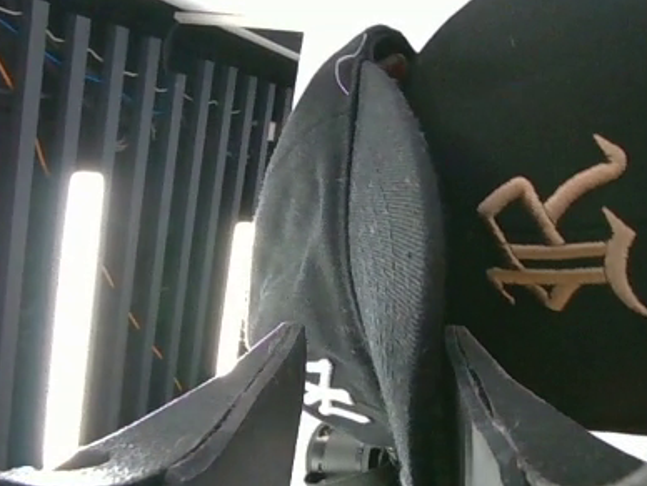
(1) Estimate the distance that separates the point at x=15, y=27 and the point at x=104, y=411.
A: 4.4 m
B: 2.4 m
C: 1.3 m
Solution: C
(2) Let me know the depth of the point at x=104, y=411.
A: 1.3 m
B: 2.4 m
Solution: B
(3) I'd like the distance from the camera to the point at x=217, y=214.
A: 4.3 m
B: 2.8 m
Solution: B
(4) What's the 3D distance the point at x=124, y=361 to the point at x=456, y=274?
A: 2.5 m
B: 1.4 m
Solution: A
(5) Could you estimate how far the point at x=214, y=129 is from the camera?
A: 1.6 m
B: 2.7 m
C: 0.9 m
Solution: B
